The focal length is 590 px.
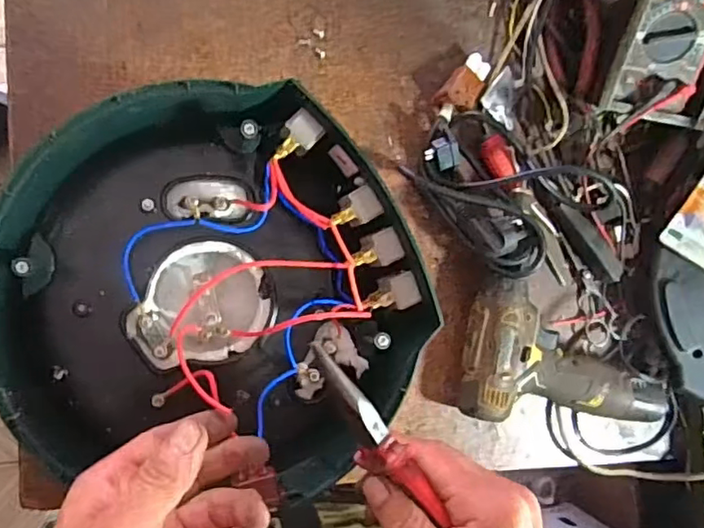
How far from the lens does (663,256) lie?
58.2 cm

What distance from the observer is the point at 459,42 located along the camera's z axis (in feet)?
1.943

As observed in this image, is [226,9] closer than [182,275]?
No

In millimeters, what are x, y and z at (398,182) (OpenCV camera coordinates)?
(42, -77, 567)

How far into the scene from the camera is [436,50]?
1.885 ft

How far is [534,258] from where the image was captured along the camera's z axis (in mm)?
552

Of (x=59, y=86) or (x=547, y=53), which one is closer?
(x=59, y=86)

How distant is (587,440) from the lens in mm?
613

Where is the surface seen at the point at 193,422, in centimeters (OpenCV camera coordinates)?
(-7.9, 7.8, 28.3)

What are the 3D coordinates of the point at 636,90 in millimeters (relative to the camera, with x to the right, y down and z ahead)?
(262, -161, 583)

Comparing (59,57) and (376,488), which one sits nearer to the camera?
(376,488)

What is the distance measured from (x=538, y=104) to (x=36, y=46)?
468mm

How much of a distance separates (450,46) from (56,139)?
1.274 ft

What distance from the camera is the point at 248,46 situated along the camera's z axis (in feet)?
1.768

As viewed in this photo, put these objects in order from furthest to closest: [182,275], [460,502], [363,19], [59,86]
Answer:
[363,19] → [59,86] → [182,275] → [460,502]

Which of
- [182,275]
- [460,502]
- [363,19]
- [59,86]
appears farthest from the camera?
[363,19]

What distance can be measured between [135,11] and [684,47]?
492 millimetres

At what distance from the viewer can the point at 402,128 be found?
0.574m

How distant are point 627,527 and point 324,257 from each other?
1.194 m

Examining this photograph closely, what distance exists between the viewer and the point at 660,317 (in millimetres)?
579

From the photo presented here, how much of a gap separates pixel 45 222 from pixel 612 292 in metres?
0.520

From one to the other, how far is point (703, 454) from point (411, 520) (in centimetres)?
45.7

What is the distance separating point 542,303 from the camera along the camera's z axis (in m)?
0.607
